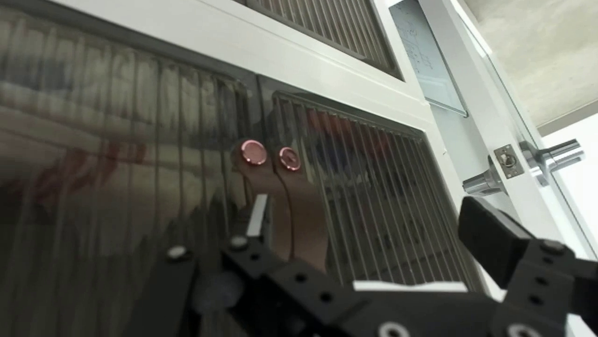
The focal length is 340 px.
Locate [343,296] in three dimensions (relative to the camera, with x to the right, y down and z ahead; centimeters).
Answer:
(1.1, 3.1, 8.5)

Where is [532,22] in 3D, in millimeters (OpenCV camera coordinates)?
(1176, -743, 1735)

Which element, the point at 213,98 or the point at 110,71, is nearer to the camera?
the point at 110,71

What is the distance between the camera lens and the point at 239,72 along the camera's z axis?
0.23 m

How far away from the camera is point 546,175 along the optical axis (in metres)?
0.60

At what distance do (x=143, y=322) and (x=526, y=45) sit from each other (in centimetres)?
233.0

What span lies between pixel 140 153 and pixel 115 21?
0.257ft

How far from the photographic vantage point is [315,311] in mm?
80

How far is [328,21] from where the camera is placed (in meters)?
0.34

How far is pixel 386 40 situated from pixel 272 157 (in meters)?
0.26

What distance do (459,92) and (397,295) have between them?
26.73 inches

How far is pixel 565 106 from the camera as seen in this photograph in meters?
2.70

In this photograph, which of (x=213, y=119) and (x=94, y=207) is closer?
(x=94, y=207)

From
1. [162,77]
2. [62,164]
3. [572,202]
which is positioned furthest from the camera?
[572,202]

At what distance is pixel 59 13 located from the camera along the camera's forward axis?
0.17 meters

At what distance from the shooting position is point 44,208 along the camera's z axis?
5.21 inches

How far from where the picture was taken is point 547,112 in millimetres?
2745

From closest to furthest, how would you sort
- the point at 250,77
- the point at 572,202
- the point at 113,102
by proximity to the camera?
the point at 113,102, the point at 250,77, the point at 572,202

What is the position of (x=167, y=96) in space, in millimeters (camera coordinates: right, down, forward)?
(-72, -40, 186)

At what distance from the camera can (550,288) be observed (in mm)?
89

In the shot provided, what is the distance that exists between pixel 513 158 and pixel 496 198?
12.5 centimetres

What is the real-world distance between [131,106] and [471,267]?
28.1 centimetres

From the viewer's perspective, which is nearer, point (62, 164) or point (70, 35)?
point (62, 164)
